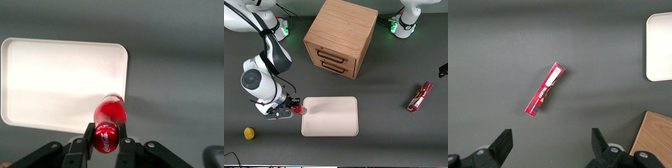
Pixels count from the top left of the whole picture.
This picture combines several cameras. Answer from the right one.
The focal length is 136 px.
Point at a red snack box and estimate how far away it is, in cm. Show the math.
Pixel: (545, 89)
Edges: (528, 114), (561, 65)
Apparent size = √((561 - 528)² + (114 - 65)²) = 59 px
Real size ≈ 21.8 cm
Depth = focal length × real size / apparent size = 136 × 21.8 / 59 = 50.3 cm
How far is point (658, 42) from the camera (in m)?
0.544
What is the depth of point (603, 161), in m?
0.084
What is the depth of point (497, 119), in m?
0.582
